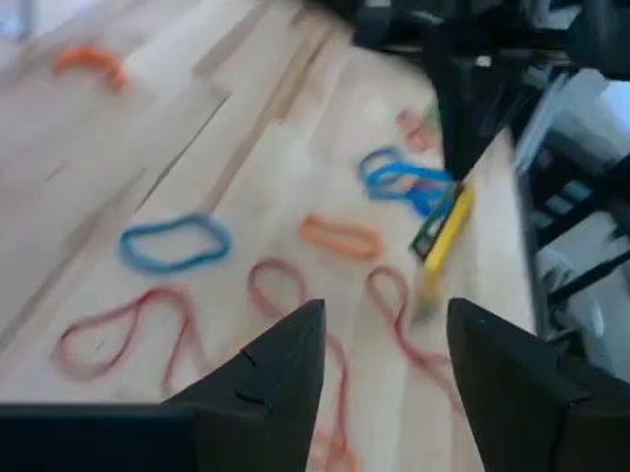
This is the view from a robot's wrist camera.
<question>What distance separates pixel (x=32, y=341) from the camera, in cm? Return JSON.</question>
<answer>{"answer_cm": 23.4}</answer>
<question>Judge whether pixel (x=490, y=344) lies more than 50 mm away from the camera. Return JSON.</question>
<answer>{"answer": true}</answer>
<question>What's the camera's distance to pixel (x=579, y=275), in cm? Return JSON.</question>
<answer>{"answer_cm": 152.8}</answer>
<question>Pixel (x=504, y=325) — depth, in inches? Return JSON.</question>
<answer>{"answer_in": 3.3}</answer>
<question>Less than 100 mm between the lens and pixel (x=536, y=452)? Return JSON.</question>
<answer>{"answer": true}</answer>
